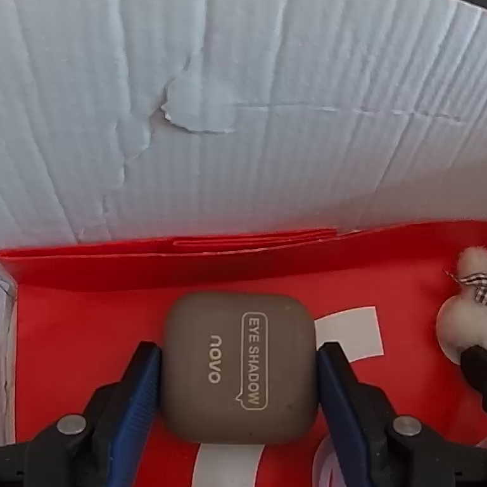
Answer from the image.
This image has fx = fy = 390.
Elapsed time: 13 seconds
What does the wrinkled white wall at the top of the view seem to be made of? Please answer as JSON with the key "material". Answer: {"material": "cardboard"}
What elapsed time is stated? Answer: The stated elapsed time is 13 seconds.
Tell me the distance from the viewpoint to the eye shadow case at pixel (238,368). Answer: About 108 millimetres
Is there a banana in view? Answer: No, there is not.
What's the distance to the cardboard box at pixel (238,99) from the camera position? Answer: About 82 millimetres
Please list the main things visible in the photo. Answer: The photo shows a brown eye shadow case, two gripper fingers, a cardboard wall, a red surface with white markings, and part of a small pale fluffy object with a checkered ribbon.
